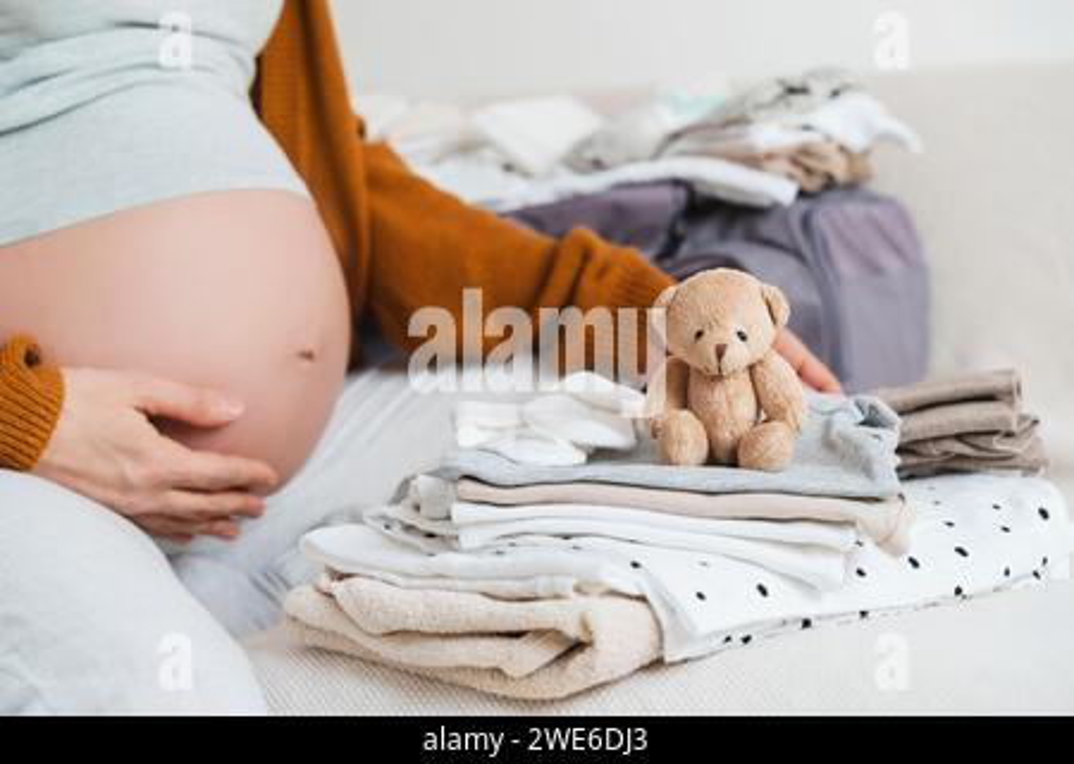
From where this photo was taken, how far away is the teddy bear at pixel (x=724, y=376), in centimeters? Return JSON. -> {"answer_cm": 129.0}
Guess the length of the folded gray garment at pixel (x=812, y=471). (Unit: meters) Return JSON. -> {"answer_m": 0.292}
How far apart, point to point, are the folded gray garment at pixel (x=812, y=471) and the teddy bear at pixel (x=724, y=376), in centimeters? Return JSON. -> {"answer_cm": 8.3}
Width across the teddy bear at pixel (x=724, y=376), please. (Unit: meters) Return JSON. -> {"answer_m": 0.091}
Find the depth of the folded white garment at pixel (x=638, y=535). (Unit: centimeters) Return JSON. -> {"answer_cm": 127.9}
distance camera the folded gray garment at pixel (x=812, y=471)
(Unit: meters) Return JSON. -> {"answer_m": 1.297}
